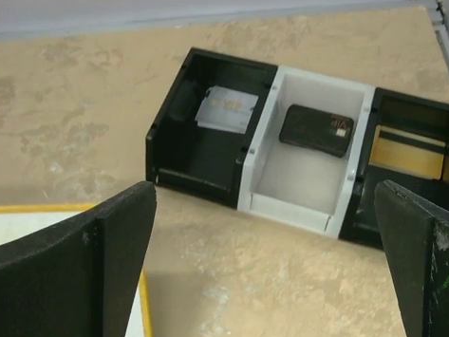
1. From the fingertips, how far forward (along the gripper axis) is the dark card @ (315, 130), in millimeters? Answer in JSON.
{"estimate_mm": 245}
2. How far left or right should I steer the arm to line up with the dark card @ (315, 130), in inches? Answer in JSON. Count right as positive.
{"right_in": 2.5}
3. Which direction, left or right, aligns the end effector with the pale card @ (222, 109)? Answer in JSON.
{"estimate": "left"}
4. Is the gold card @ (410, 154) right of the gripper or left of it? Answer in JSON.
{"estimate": "right"}
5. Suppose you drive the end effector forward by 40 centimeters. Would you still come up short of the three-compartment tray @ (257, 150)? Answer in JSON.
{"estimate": false}
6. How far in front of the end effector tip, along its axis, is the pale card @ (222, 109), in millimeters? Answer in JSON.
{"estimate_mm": 289}
